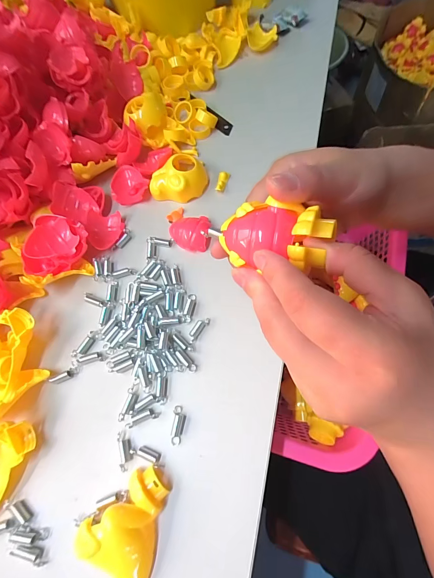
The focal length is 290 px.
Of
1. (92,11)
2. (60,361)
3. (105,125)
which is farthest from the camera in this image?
(92,11)

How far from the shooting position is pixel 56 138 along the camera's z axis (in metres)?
0.29

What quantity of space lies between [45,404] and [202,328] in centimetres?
14.6

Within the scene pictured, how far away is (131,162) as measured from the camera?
33.0cm

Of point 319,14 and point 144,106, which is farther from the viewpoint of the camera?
point 319,14

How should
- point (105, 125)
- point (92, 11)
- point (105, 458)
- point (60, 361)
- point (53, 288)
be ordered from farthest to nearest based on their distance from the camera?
1. point (92, 11)
2. point (105, 125)
3. point (53, 288)
4. point (60, 361)
5. point (105, 458)

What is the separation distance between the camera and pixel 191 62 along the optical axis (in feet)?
1.30

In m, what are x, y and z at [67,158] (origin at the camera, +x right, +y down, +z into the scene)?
(-0.151, -0.132, 0.296)

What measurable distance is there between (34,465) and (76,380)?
2.64 inches

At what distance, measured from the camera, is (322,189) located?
0.17 m

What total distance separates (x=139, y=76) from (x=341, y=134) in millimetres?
1033

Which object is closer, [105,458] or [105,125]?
[105,458]

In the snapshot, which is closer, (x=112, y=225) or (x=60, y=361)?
(x=60, y=361)

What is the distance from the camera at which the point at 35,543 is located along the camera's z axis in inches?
8.16

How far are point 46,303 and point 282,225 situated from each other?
238 mm

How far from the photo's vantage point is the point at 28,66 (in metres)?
0.30

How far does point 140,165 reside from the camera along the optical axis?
33.7cm

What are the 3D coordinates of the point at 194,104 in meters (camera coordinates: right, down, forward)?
(-0.029, -0.232, 0.369)

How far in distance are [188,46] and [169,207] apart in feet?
0.83

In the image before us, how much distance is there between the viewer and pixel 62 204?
11.64 inches

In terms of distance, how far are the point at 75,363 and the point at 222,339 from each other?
12.9cm

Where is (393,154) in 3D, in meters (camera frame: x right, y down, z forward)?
(0.142, -0.108, 0.235)

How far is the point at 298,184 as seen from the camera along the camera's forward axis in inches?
6.54
